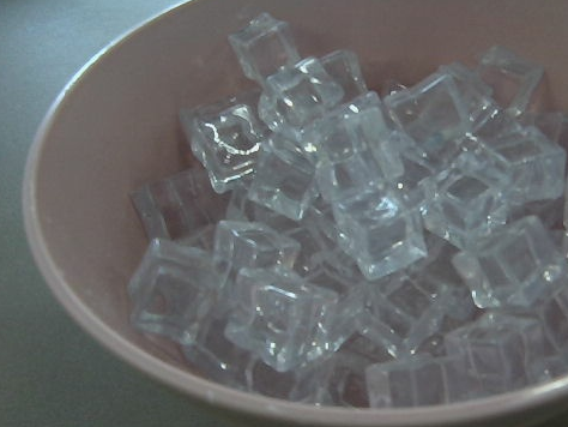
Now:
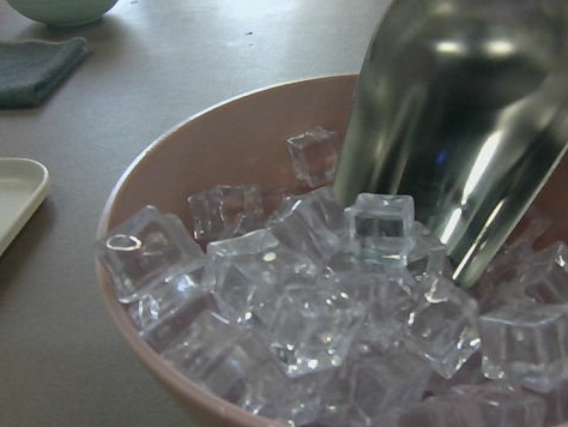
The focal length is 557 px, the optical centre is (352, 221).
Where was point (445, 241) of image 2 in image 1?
moved
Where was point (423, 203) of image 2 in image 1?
moved
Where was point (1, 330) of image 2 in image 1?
out of view
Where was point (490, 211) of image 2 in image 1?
moved
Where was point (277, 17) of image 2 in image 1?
out of view
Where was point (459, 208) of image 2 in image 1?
moved
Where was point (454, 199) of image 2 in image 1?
moved
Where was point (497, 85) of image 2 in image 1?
moved
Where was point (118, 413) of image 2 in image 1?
[71, 380]
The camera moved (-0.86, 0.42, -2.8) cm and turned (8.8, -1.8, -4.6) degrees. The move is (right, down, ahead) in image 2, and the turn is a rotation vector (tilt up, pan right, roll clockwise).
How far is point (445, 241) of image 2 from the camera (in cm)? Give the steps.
Same point in image 1: it moved, so can't triangulate
Depth: about 21.1 cm
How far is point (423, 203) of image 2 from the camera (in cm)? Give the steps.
Same point in image 1: it moved, so can't triangulate
Depth: about 21.9 cm
